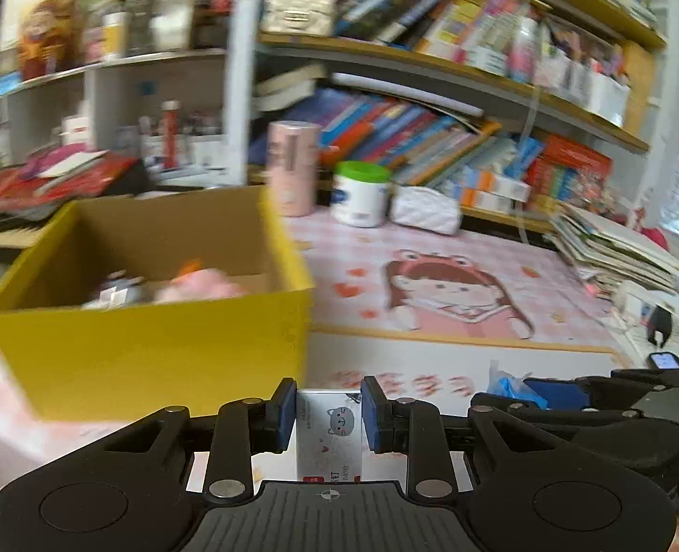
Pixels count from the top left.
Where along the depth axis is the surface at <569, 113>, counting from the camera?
62.3 centimetres
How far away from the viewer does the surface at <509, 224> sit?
72.9 centimetres
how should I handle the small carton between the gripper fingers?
Grip lightly, don't crush it.
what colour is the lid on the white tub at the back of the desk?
The lid is green.
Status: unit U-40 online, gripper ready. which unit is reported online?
Unit U-40 is reported online.
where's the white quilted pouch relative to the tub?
The quilted pouch is just to the right of the tub.
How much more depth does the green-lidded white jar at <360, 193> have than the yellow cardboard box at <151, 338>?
39.4 centimetres
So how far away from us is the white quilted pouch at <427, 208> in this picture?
63.3 centimetres
